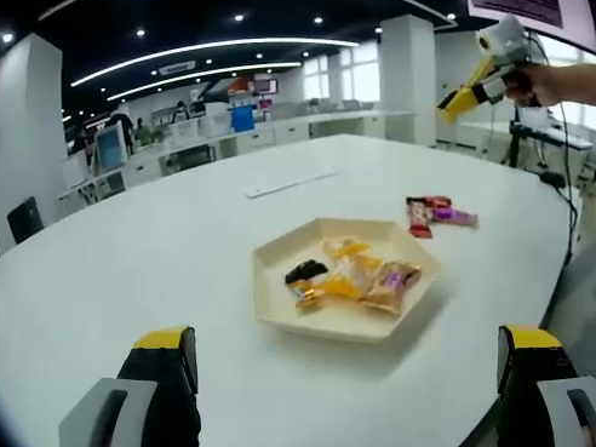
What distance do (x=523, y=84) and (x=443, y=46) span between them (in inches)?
214.30

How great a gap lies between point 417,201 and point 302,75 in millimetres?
6713

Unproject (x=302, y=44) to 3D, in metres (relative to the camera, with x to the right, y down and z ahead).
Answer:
(-0.081, -4.449, 5.262)

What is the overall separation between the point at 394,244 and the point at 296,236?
13.4 centimetres

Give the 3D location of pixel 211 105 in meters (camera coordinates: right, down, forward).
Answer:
(-0.914, -1.166, 2.297)

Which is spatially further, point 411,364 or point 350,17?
point 350,17

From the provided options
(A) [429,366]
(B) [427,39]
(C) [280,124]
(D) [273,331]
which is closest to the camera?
(A) [429,366]

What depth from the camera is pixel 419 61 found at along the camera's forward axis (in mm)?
3385

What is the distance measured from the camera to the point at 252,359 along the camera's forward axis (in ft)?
0.694

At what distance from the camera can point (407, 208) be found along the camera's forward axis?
1.451 feet

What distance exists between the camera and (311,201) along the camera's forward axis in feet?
1.745

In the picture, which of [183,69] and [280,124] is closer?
[280,124]

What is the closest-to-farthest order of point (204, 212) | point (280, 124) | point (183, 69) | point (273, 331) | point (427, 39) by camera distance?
point (273, 331) < point (204, 212) < point (280, 124) < point (427, 39) < point (183, 69)

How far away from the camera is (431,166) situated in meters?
0.677

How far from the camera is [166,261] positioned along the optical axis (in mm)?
387

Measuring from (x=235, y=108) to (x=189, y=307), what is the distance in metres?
2.518

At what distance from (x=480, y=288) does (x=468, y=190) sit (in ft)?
1.144

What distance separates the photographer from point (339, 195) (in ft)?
1.775

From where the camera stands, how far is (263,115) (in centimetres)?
430.4

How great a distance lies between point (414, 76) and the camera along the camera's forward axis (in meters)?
3.473

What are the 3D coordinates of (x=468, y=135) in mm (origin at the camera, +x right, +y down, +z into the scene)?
(3017, -1639, 3686)

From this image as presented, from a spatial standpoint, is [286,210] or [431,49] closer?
[286,210]

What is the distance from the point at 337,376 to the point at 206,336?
141 millimetres
